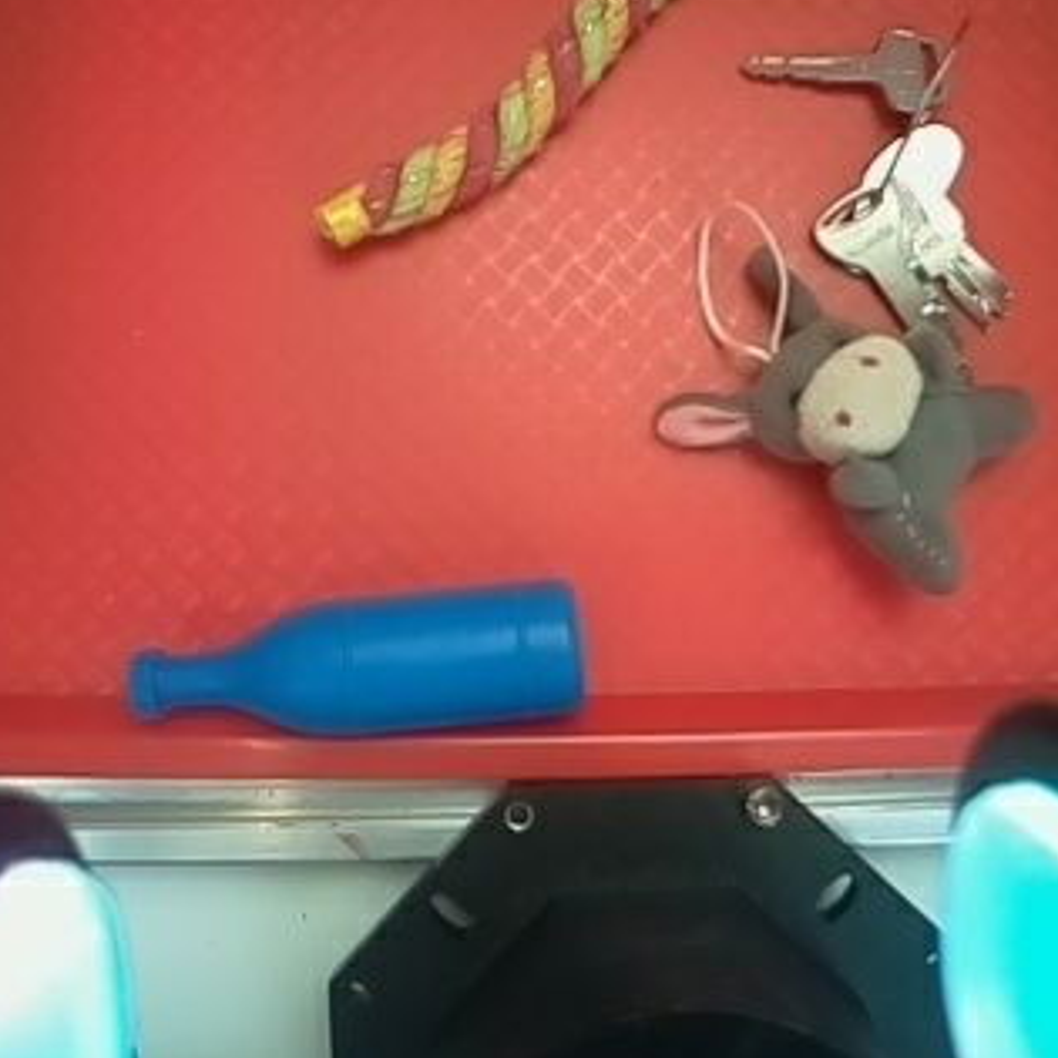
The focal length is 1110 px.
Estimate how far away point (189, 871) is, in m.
0.280
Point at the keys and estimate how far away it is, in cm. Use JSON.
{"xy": [905, 203], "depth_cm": 29.4}
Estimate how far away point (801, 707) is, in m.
0.280
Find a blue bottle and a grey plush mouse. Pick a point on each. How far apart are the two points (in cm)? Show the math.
Blue bottle: at (367, 666), depth ≈ 25.8 cm
Grey plush mouse: at (871, 424), depth ≈ 25.9 cm
Offset across the image ≈ 13.0 cm
Depth offset = 25.9 - 25.8 = 0.1 cm
Distance = √(offset across the image² + depth offset²) = √(13.0² + 0.1²) = 13.0 cm
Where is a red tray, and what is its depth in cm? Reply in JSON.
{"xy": [434, 438], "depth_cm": 29.1}
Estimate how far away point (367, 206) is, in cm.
28.7
